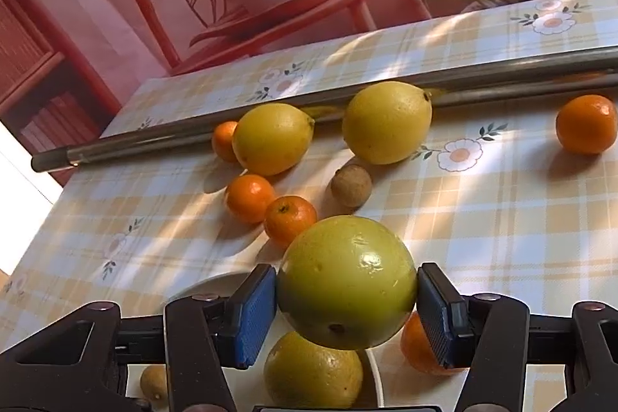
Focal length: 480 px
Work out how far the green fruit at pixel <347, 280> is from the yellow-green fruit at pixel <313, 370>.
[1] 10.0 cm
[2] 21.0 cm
1
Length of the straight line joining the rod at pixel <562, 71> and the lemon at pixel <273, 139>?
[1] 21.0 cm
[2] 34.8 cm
1
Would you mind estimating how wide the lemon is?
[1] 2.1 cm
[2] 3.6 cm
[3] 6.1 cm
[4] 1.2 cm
3
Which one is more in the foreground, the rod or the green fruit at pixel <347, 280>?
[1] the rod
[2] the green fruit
2
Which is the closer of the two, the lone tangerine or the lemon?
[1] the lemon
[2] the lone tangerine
2
